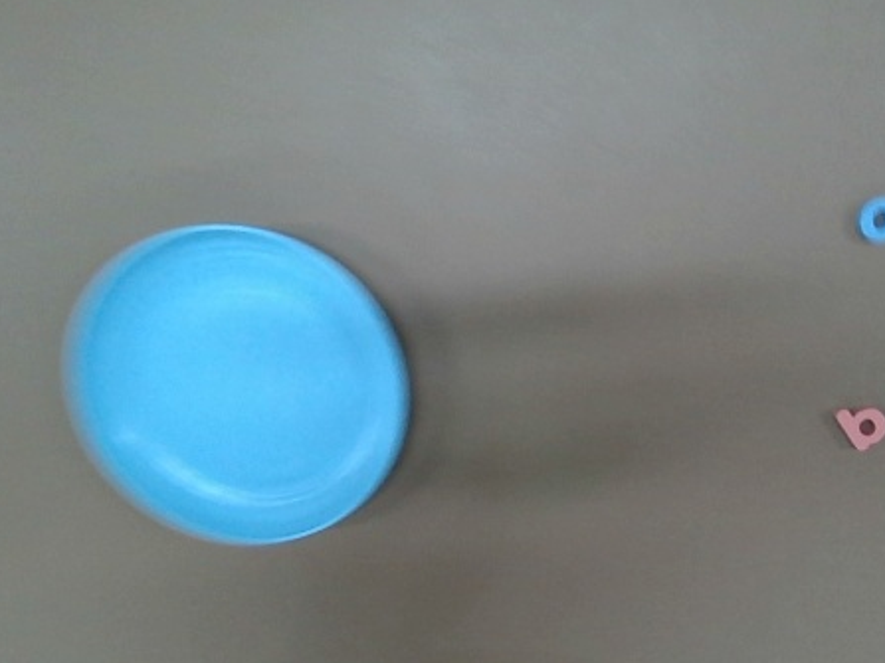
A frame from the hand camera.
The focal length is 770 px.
I'd like the distance from the camera to the blue plate at [240, 377]. (Unit: millimeters) 469
Width across the blue plate at [240, 377], please. (Unit: millimeters) 205
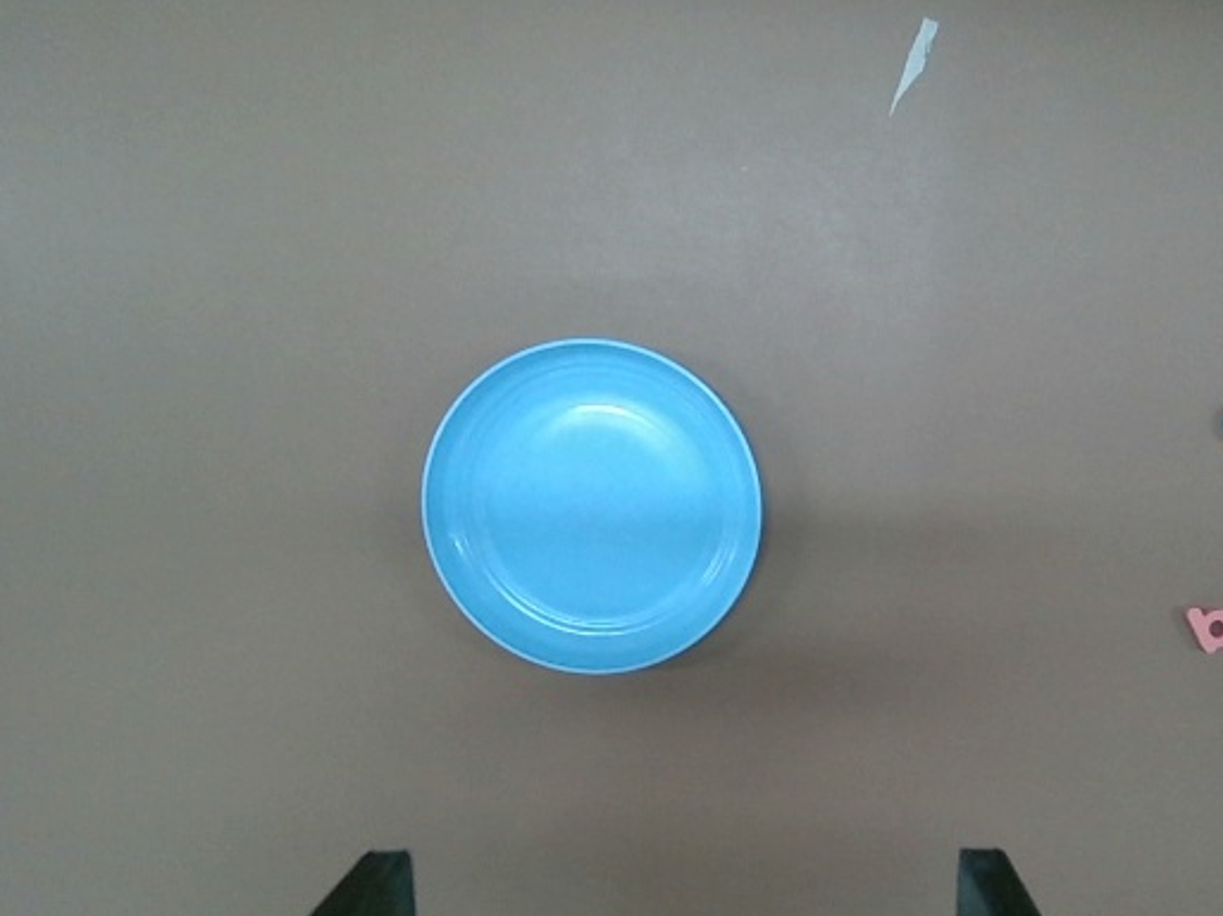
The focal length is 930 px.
I'd like the distance from the camera to the blue plate at [592, 480]. (Unit: millimeters) 549
